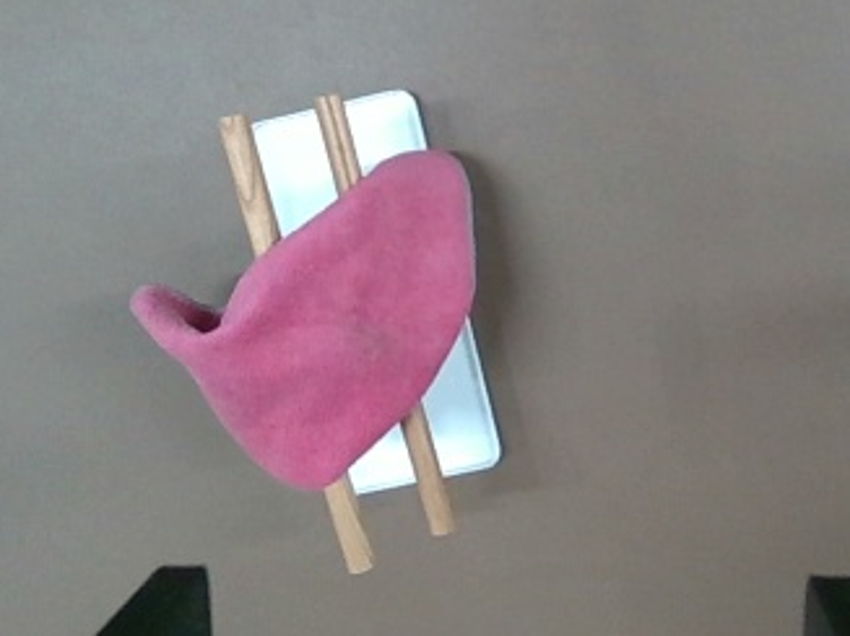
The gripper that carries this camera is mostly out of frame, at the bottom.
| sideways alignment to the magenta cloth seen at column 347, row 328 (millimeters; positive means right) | -101 |
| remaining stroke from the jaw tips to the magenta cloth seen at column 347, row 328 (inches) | 13 |
